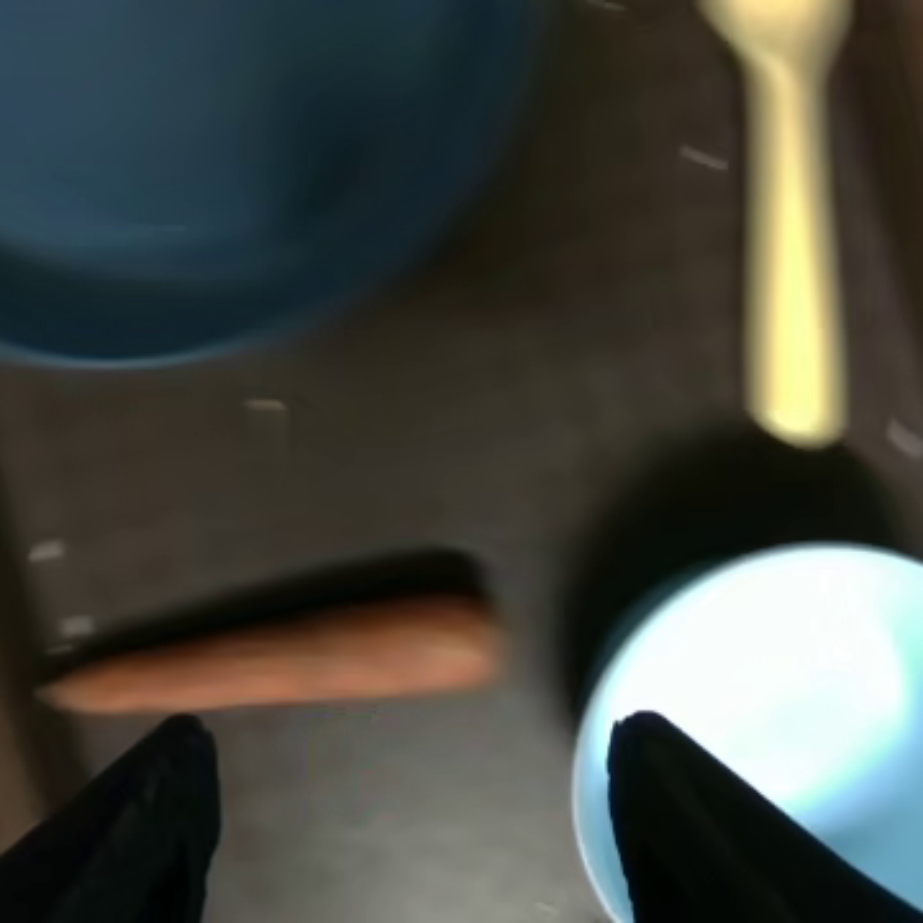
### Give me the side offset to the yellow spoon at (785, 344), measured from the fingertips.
My estimate is 4.3 in to the right.

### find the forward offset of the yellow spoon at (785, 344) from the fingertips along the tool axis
The yellow spoon at (785, 344) is 6.2 in ahead.

